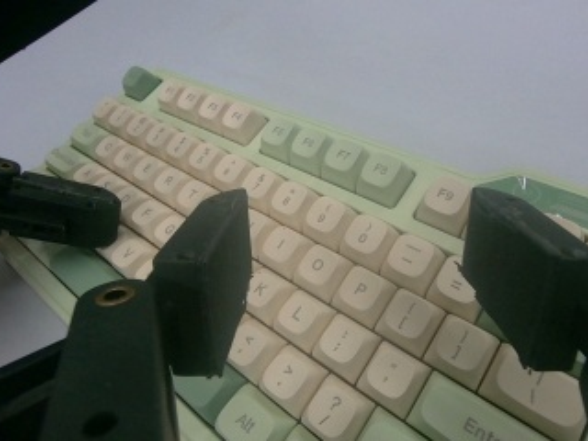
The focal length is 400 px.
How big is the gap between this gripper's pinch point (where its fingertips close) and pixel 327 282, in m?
0.04

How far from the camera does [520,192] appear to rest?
0.467 feet

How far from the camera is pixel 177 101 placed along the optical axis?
0.752ft

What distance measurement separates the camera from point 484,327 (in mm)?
120

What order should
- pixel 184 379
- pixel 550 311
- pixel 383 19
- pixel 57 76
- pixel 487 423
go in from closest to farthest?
pixel 550 311 → pixel 487 423 → pixel 184 379 → pixel 383 19 → pixel 57 76

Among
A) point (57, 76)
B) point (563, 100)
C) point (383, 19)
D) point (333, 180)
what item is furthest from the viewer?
point (57, 76)

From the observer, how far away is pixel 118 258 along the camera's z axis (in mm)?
182

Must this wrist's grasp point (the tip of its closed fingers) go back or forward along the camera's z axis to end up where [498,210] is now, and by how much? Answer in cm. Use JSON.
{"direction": "back", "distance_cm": 2.9}

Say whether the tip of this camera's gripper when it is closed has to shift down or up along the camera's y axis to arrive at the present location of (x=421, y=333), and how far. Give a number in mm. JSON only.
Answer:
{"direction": "down", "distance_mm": 30}

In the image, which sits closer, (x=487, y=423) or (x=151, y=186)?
(x=487, y=423)

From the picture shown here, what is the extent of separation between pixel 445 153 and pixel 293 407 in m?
0.14

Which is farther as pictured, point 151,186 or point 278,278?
point 151,186

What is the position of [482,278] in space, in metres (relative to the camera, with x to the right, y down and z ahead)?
(0.043, 0.013, 0.087)

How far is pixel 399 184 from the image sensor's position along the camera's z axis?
157mm

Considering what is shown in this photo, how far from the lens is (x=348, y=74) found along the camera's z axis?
26.3 centimetres

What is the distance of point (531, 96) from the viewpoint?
208 millimetres

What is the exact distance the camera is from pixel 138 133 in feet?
0.74

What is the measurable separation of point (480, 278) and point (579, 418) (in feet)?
0.17

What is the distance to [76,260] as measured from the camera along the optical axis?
19.4cm

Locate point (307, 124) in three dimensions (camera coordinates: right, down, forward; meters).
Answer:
(0.007, -0.045, 0.188)

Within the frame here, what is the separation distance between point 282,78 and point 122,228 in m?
0.15

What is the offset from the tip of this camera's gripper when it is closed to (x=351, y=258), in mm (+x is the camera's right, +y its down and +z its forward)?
(3, 8, 39)

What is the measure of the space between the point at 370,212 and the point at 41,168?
20.3 centimetres

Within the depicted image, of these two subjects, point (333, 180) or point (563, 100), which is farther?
point (563, 100)

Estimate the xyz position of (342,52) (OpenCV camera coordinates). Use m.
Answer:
(0.035, -0.118, 0.278)

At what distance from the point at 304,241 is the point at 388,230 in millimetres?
34

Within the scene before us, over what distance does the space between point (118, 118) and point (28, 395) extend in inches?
7.95
